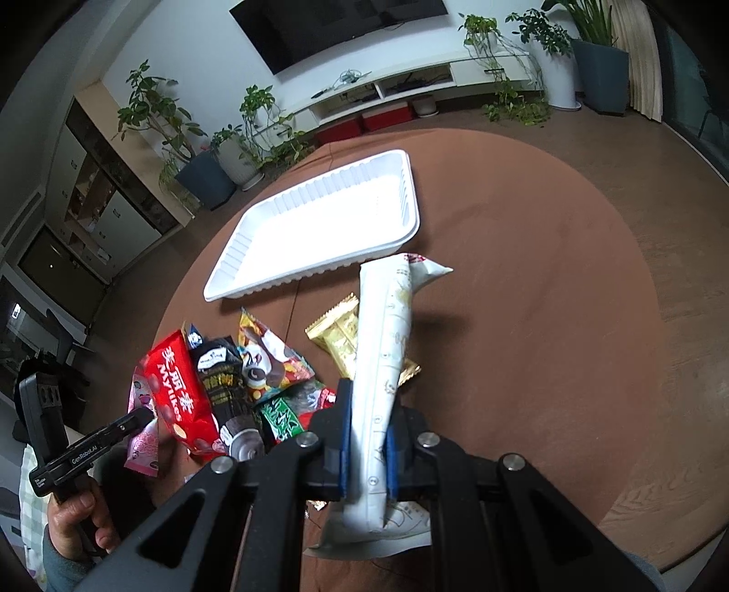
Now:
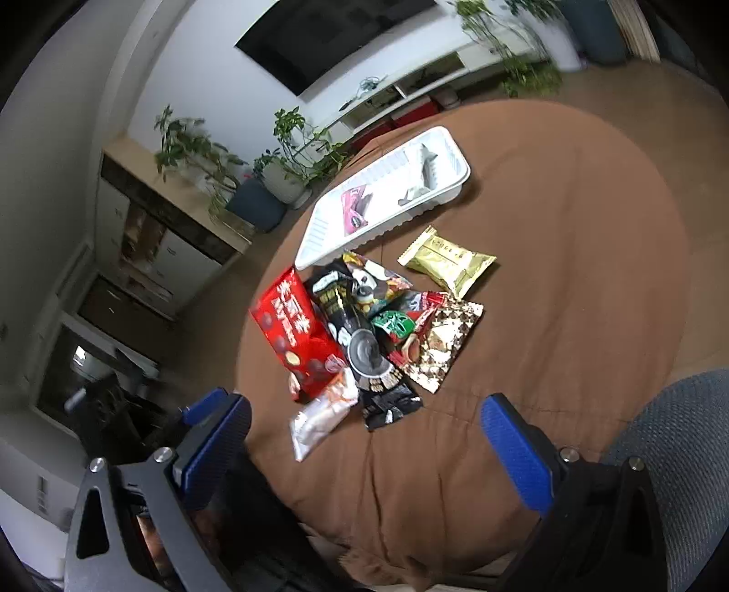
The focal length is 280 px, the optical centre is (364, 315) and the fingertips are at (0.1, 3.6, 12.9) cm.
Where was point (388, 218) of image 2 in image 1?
[309, 268]
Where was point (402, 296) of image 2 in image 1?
[300, 384]
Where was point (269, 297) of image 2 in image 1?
[155, 358]
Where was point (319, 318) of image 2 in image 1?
[204, 399]
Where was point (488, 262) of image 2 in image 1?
[408, 374]
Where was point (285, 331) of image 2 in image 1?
[171, 402]
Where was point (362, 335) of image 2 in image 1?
[246, 437]
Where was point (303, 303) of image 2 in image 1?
[187, 379]
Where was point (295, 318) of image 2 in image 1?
[180, 394]
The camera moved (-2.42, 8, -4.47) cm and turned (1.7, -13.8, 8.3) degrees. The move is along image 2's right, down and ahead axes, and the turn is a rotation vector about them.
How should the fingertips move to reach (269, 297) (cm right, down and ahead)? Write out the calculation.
Same point in image 1: (155, 358)
Lens distortion: too large to triangulate
Estimated depth ≈ 25.1 cm
Right of the camera ≈ -9.0 cm
Down from the camera ≈ -1.7 cm
From the fingertips = (right, down, depth) - fingertips = (-9.0, -1.7, 25.1) - (0.1, 3.6, 12.9) = (-9.1, -5.3, 12.2) cm
Would closing now pinch that exact spot? no
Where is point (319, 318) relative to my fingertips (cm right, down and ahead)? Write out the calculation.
Same point in image 1: (204, 399)
Lens distortion: too large to triangulate
Estimated depth ≈ 23.0 cm
Right of the camera = (x - centre x) · depth / focal length = (319 - 364) · 23.0 / 280 = -3.7 cm
Down from the camera = (y - centre y) · depth / focal length = (318 - 315) · 23.0 / 280 = 0.2 cm
From the fingertips = (right, down, depth) - fingertips = (-3.7, 0.2, 23.0) - (0.1, 3.6, 12.9) = (-3.8, -3.4, 10.1) cm
Would closing now pinch that exact spot? no
